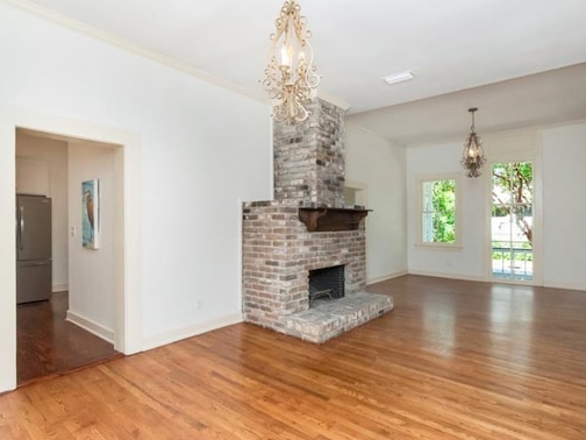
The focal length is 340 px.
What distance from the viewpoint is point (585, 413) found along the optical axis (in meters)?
2.31

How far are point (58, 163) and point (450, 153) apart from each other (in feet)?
27.3

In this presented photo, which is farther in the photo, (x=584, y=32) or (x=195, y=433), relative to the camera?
(x=584, y=32)

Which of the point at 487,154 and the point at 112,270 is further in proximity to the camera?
the point at 487,154

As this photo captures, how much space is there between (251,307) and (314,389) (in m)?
1.93

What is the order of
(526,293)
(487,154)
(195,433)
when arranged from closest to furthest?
(195,433)
(526,293)
(487,154)

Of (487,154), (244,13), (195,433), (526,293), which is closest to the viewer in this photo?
(195,433)

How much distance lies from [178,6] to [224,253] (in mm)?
2679

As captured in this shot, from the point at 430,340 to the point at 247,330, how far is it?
2154 millimetres

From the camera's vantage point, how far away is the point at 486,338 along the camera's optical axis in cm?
383

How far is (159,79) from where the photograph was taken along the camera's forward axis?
374 cm

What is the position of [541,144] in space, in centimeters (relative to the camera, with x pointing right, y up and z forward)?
(502, 151, 685)

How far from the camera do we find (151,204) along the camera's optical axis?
3.67m

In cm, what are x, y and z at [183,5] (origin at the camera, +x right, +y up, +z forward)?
(-89, 174, 283)

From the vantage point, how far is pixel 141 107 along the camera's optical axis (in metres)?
3.60

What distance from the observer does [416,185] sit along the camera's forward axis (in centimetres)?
850

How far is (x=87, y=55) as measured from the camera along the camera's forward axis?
10.5 feet

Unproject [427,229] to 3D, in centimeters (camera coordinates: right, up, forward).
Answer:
(334, -25, 847)

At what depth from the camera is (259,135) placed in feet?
16.0

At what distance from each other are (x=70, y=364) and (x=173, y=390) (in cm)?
120

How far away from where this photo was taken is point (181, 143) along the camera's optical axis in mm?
3939

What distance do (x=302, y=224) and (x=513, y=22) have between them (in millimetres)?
2883
